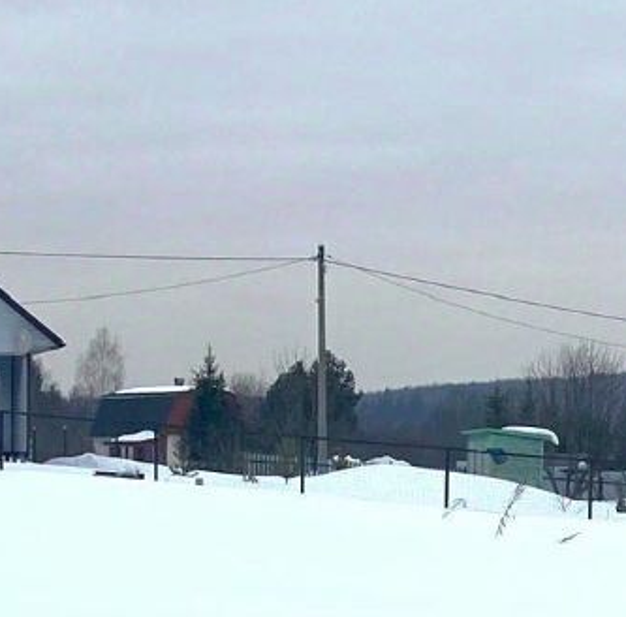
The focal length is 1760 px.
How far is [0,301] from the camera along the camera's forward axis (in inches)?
1745

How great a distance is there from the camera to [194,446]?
67.8 meters

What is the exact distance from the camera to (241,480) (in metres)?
36.6

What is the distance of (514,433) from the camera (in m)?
47.6

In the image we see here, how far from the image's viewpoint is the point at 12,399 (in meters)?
45.6

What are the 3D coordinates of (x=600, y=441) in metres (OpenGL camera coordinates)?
(12.03, -5.53, -73.92)

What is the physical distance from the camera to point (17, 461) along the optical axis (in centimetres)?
4048

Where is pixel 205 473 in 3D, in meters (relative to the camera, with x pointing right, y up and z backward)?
(-2.58, -3.95, -42.55)

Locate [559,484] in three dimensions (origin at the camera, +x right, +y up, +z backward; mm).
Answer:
(7251, -5167, -52086)

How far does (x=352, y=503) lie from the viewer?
2537 cm

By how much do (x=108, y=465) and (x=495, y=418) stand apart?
125 feet

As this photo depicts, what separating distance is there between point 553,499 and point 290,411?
37667mm

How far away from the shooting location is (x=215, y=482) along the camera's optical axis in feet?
118

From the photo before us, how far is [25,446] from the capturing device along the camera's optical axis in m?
45.2
